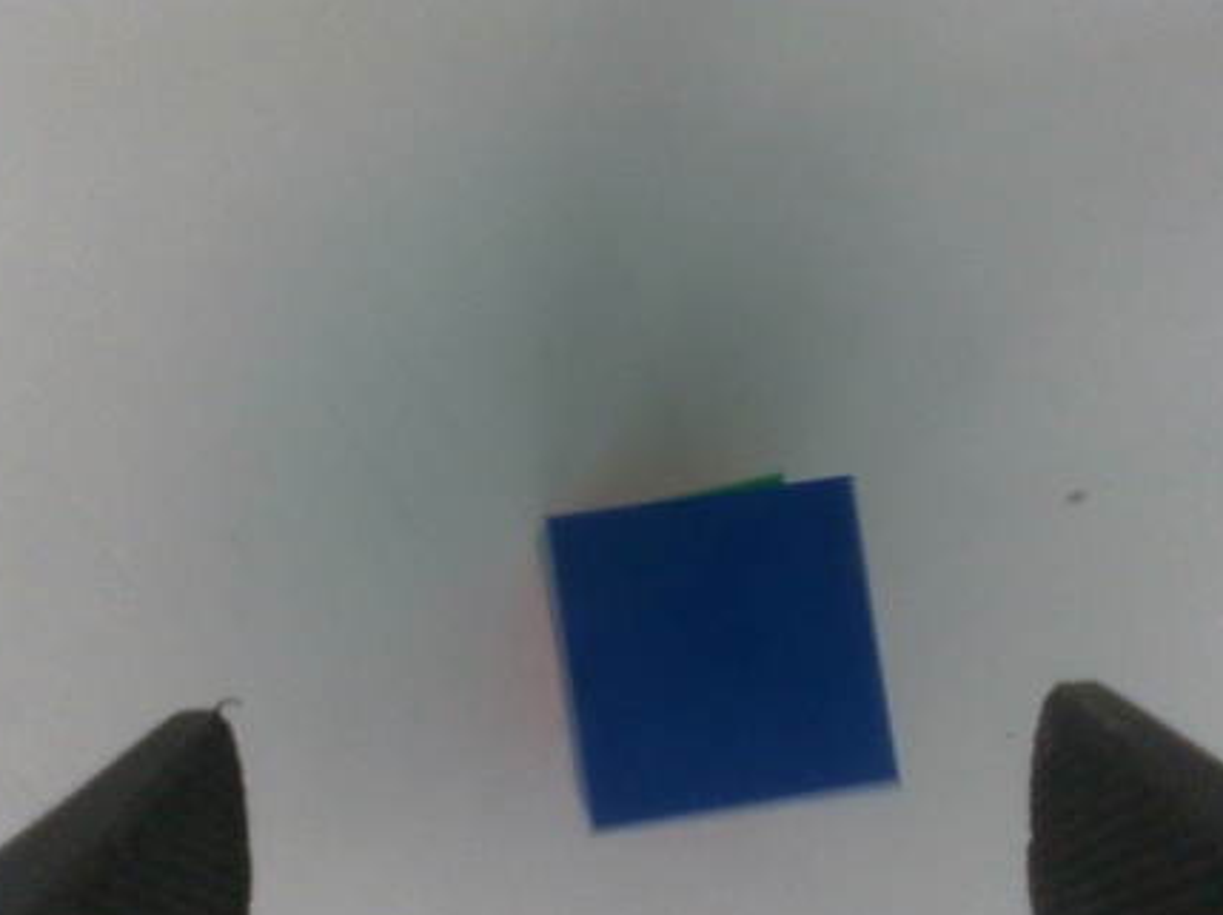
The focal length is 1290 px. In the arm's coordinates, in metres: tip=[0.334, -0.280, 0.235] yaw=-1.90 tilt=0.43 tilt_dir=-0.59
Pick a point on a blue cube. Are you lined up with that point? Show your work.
Blue cube: at (725, 691)
Going straight down, the gripper lands at: (524, 632)
Offset right in the picture ≈ 0.028 m
Offset up in the picture ≈ -0.002 m
Picture right, in the arm's axes = (cos(yaw), sin(yaw)) = (cos(-1.90), sin(-1.90)) = (-0.323, -0.946)
Picture up, in the arm's axes = (-sin(yaw), cos(yaw)) = (0.946, -0.323)
Move = offset right · picture right + offset up · picture up = 0.028 · (-0.323, -0.946) + (-0.002) · (0.946, -0.323) = (-0.011, -0.026) m
Target = tip + move = (0.334, -0.280) + (-0.011, -0.026) = (0.323, -0.306) m
Length of the move = √((-0.011)² + (-0.026)²) = 0.028 m
Lined up (within 0.02 m)? 0.028 ≥ 0.02, so no
